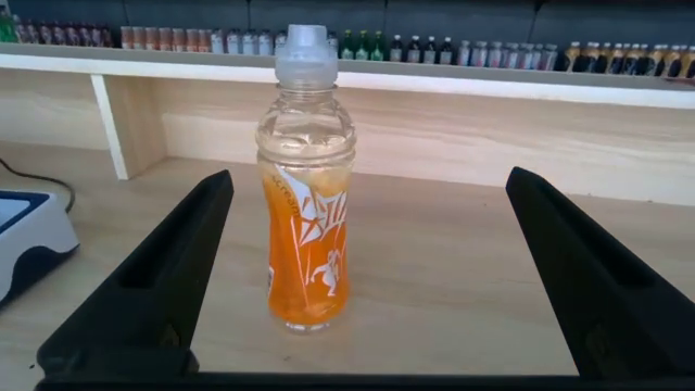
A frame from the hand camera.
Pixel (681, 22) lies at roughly 1.585 metres from the camera.
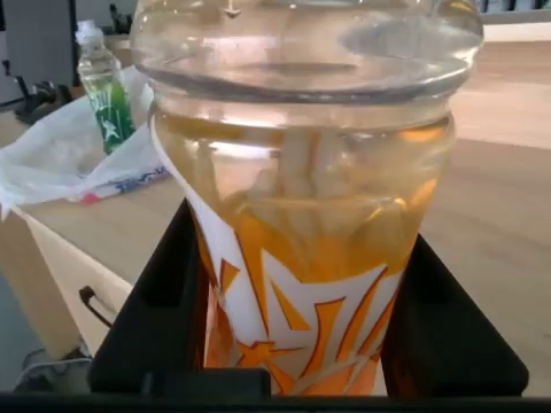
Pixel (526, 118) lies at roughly 0.481 metres from the camera.
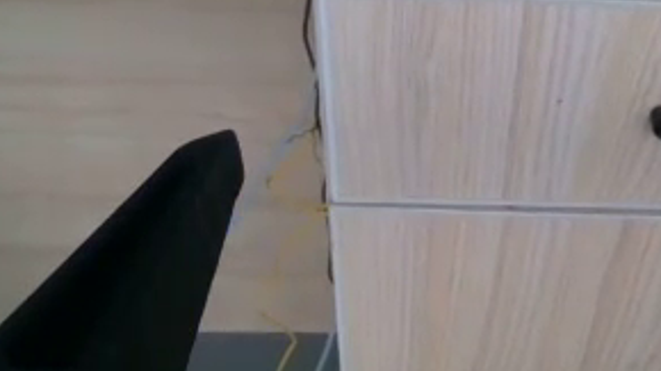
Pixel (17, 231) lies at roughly 1.187 metres from the camera.
